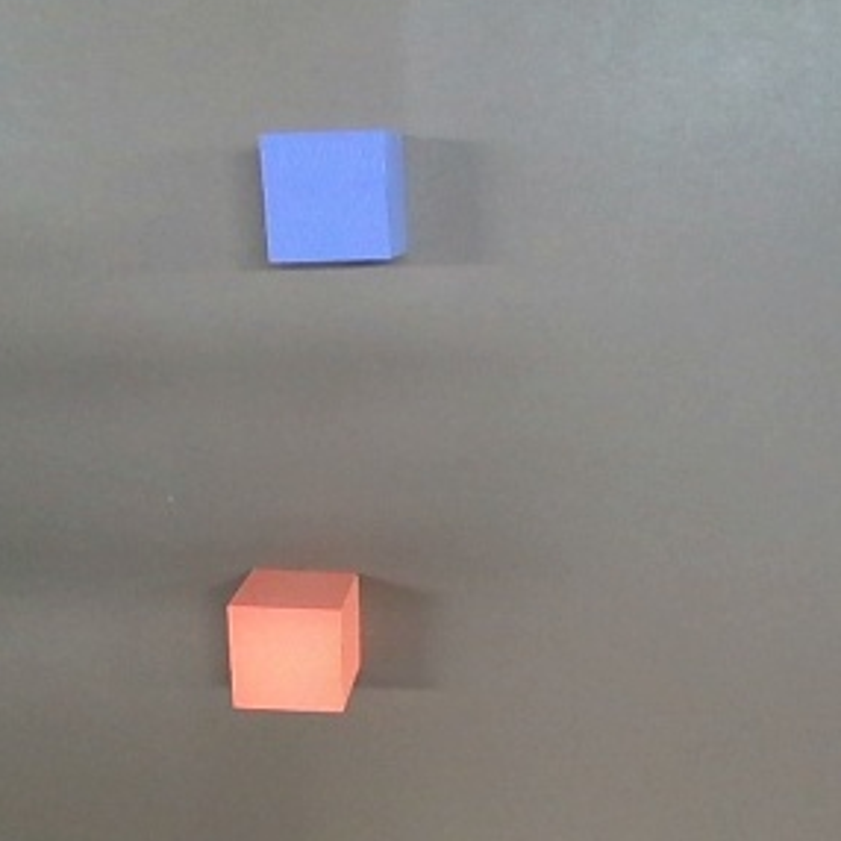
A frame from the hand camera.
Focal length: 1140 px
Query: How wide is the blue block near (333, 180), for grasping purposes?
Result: 2.6 inches
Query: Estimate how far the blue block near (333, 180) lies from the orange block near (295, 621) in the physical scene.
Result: 9.0 inches
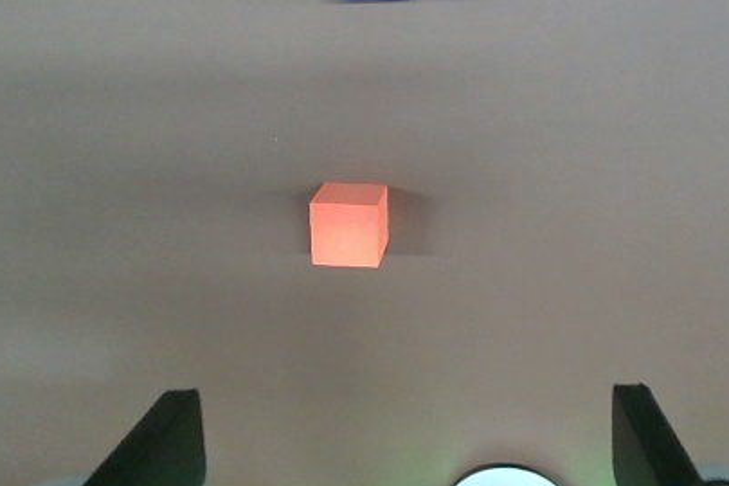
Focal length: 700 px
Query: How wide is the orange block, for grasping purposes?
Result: 2.7 inches
